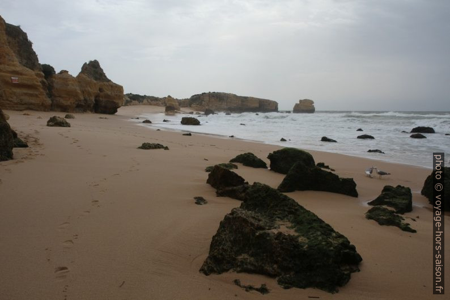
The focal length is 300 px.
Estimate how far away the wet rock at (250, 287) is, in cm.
194.6
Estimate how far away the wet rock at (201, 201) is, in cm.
377.1
